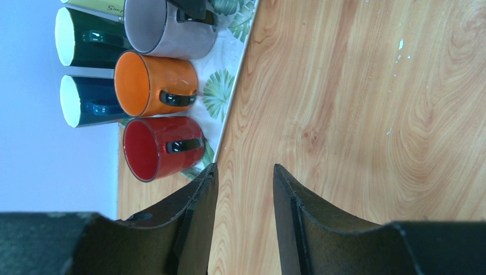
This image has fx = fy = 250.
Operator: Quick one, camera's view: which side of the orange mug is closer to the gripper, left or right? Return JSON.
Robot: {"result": "right"}
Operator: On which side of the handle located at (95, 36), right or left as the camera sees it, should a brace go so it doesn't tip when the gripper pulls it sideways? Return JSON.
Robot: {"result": "right"}
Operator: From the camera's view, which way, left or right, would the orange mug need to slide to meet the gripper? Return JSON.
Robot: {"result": "right"}
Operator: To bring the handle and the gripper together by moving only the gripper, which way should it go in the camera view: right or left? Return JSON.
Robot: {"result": "left"}
